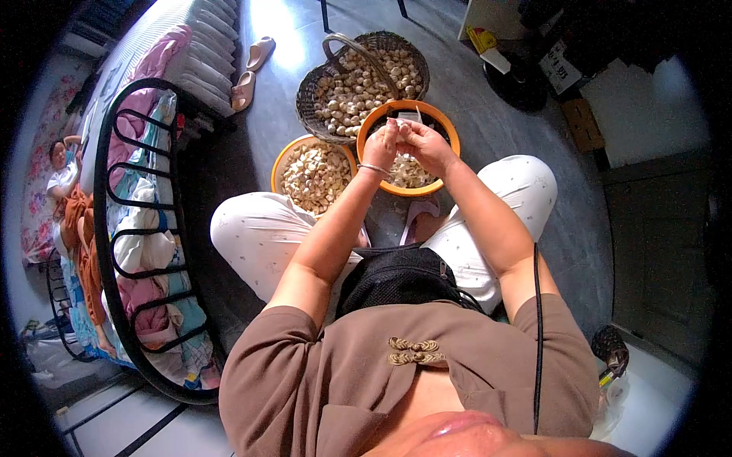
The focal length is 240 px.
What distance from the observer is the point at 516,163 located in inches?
14.30

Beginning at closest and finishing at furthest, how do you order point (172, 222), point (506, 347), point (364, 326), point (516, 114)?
point (506, 347)
point (364, 326)
point (172, 222)
point (516, 114)

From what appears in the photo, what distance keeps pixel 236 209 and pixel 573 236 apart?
1281 mm

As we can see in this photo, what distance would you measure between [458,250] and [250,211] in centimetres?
39.8

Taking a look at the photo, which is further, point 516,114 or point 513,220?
point 516,114

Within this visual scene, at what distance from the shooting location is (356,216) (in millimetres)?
408

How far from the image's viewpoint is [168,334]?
34.0 cm

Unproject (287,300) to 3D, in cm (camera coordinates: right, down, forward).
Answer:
(-10.1, 8.5, 28.8)

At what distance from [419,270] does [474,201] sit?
0.15 m

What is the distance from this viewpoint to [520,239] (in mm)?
315

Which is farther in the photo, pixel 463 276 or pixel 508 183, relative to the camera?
pixel 463 276

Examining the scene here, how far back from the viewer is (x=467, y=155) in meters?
0.82

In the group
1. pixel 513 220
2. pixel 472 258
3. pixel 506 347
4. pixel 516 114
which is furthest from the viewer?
pixel 516 114

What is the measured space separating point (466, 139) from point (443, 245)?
0.60m

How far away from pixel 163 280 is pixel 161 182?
265mm

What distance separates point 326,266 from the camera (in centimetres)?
38.8

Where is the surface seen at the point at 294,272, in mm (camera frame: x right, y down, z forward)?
(-110, 56, 353)

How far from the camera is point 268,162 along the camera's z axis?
894 millimetres

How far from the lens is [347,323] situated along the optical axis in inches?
10.44

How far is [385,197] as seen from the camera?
87.0cm

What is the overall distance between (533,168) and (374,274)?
0.35 metres

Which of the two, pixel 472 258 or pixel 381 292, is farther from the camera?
pixel 472 258

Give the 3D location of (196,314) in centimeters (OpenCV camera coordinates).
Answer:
(-42.3, 19.6, 45.4)
